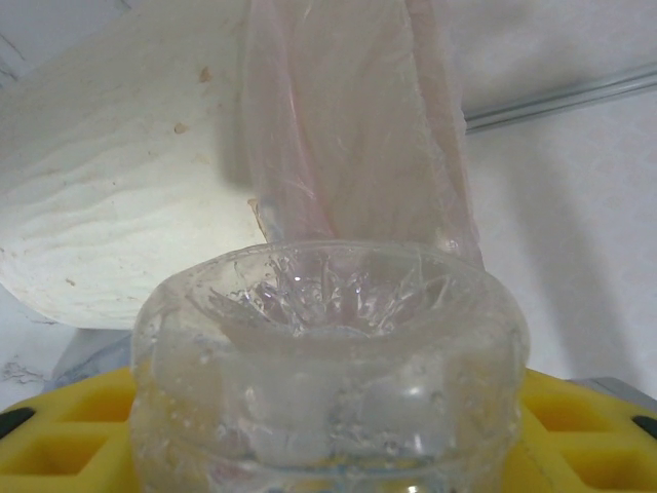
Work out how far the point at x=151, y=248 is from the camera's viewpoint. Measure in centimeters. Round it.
The point at x=151, y=248 sits about 20 centimeters away.
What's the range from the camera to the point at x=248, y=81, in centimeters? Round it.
Estimated at 15 centimeters.
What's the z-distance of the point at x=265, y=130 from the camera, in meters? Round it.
0.15 meters.
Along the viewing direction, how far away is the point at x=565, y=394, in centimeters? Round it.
About 7 centimeters.
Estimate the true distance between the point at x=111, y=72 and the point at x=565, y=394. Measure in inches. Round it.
Straight line: 9 inches.
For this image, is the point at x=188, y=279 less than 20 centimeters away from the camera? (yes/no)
Yes.
